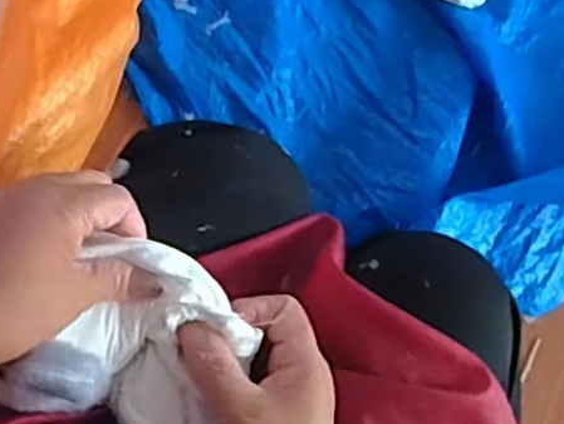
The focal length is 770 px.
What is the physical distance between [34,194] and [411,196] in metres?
0.50

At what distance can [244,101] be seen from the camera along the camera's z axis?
2.766ft

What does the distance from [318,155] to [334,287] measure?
0.41m

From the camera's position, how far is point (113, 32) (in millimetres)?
696

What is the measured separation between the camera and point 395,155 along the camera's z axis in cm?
83.7

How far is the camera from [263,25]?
86.5cm

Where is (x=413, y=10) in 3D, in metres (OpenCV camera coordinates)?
(0.154, -0.238, 0.888)

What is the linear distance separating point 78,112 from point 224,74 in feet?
0.70

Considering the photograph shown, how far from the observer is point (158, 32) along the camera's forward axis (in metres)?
0.84

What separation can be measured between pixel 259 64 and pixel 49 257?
1.766ft

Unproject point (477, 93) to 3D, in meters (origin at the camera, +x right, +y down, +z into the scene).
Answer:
(0.216, -0.133, 0.851)

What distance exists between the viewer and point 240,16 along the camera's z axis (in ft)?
2.85

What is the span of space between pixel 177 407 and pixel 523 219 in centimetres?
50.9

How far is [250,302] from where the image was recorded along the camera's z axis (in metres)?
0.43

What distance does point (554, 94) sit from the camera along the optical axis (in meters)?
0.89

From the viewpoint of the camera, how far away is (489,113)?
33.31 inches

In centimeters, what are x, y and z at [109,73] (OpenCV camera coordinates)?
(-16.3, -13.2, 71.0)

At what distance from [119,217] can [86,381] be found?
0.08m
